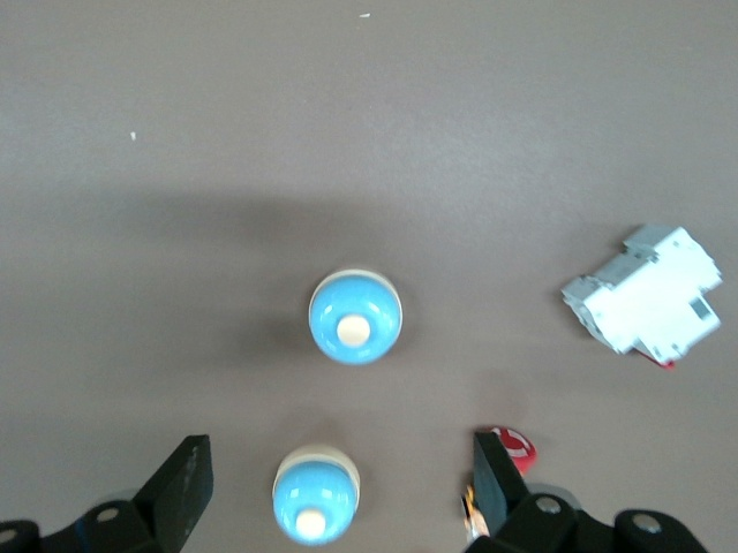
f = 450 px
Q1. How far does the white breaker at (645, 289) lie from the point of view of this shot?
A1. Maybe 26.6 cm.

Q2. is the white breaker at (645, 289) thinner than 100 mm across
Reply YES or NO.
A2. YES

